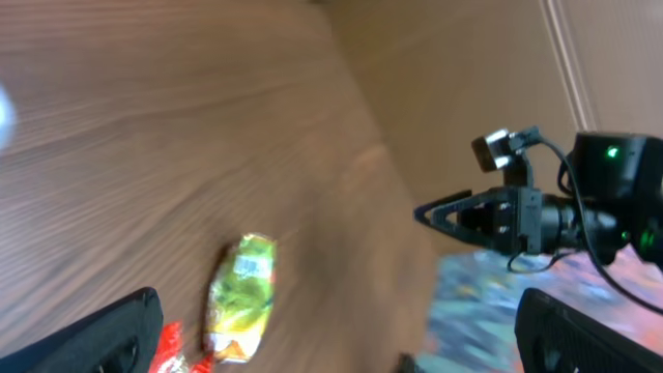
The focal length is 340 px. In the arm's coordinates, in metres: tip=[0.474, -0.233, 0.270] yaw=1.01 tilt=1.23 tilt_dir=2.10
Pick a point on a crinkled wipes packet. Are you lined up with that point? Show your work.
Crinkled wipes packet: at (240, 300)
Spot straight below the gripper: (19, 349)
Error right in the image ≈ 0.156 m
Error up in the image ≈ 0.056 m
Image right, in the arm's axes = (cos(yaw), sin(yaw)) = (cos(1.01), sin(1.01)) = (0.532, 0.847)
Image up, in the arm's axes = (-sin(yaw), cos(yaw)) = (-0.847, 0.532)
Move = error right * image right + error up * image up = 0.156 * (0.532, 0.847) + 0.056 * (-0.847, 0.532) = (0.036, 0.162) m
New position = tip + move = (0.474, -0.233) + (0.036, 0.162) = (0.510, -0.071) m
Length of the move = sqrt(0.036^2 + 0.162^2) = 0.166 m
Lined up (within 0.02 m)? 0.166 >= 0.02, so no
